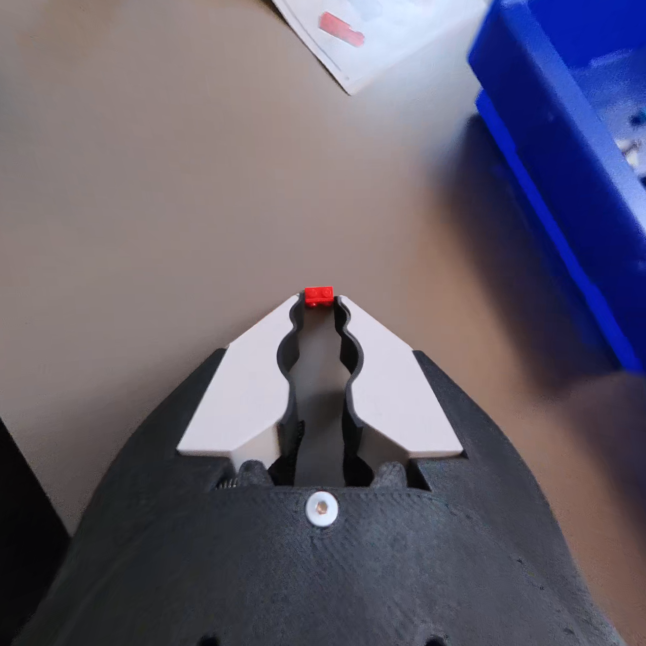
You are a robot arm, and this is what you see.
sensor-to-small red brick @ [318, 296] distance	15.0cm.
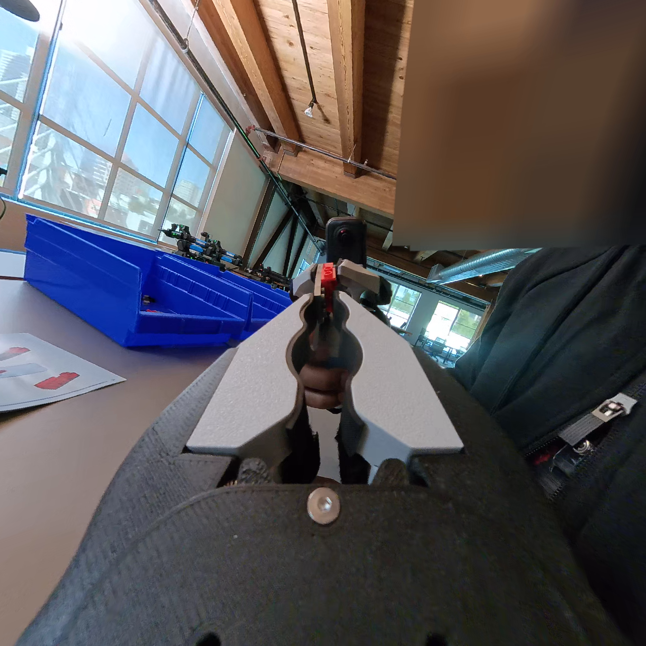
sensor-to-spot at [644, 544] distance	11.7cm.
